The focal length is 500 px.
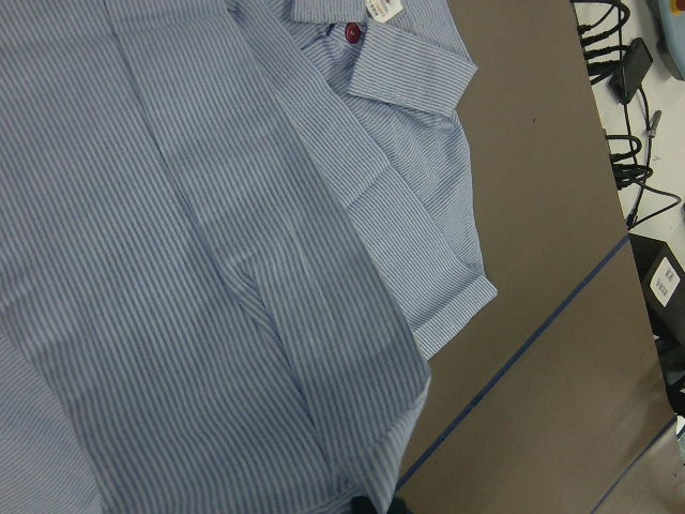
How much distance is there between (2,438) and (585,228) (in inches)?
21.39

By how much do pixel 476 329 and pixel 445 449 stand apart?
13.4 cm

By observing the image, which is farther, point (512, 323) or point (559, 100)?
point (512, 323)

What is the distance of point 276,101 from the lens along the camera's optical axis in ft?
1.048

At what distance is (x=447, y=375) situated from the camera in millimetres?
489

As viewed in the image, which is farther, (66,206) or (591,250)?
(591,250)

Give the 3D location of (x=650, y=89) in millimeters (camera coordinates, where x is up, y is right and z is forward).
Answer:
(241, 434, 700)

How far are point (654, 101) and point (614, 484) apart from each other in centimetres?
58.0

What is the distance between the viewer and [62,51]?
0.253 meters

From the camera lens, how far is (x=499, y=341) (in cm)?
51.7

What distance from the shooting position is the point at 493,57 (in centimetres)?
40.7

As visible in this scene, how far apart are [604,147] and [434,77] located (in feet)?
0.824

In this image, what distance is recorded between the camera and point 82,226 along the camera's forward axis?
0.923ft

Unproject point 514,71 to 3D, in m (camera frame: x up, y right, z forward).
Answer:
(0.160, 0.146, 0.423)

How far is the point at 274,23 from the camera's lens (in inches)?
12.00

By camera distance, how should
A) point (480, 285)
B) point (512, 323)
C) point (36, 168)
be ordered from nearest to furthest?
point (36, 168), point (480, 285), point (512, 323)

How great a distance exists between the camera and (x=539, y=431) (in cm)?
60.7

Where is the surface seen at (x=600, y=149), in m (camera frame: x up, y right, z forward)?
(0.114, 0.266, 0.514)

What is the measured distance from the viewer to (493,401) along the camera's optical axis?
54.0 cm

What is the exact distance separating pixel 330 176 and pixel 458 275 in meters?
0.164

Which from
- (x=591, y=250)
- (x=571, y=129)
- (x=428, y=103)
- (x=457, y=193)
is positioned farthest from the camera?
(x=591, y=250)

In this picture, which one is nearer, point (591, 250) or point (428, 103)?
point (428, 103)

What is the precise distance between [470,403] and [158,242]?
36.4cm
